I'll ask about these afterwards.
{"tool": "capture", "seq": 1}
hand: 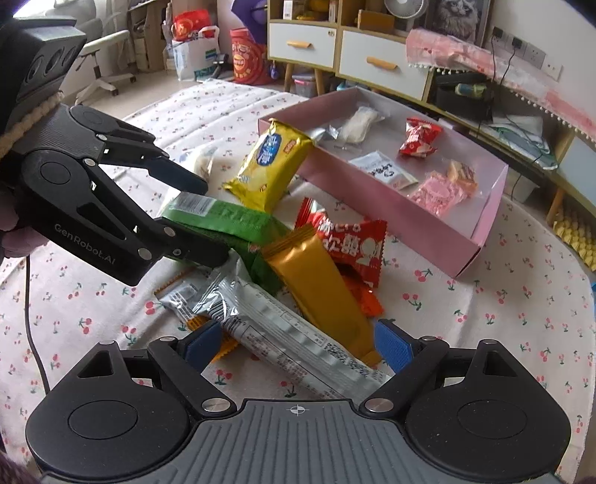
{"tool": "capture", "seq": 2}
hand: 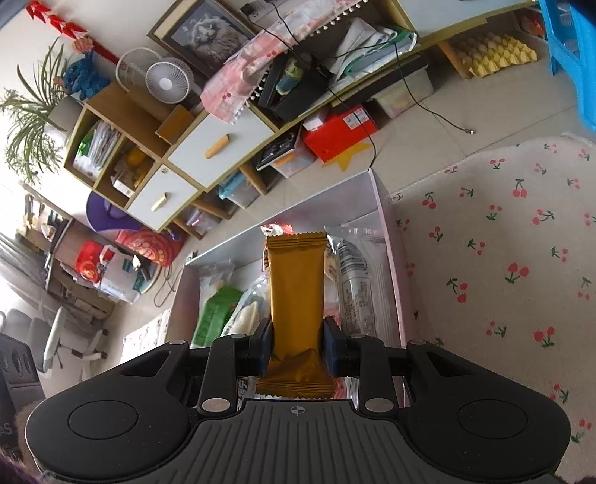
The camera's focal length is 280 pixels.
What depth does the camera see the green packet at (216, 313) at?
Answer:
23.4 cm.
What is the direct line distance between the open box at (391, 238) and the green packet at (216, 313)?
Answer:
15.8 cm.
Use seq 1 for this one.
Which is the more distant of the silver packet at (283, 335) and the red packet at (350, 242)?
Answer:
The red packet.
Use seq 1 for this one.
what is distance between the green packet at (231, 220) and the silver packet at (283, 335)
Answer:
8.6 cm.
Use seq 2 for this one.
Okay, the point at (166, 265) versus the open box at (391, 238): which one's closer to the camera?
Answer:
The open box at (391, 238).
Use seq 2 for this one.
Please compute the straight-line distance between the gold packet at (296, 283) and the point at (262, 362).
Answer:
5.0 cm.
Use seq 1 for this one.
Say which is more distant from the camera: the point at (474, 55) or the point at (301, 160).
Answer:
The point at (474, 55).
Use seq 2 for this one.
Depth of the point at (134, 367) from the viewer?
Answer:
6.9 cm.
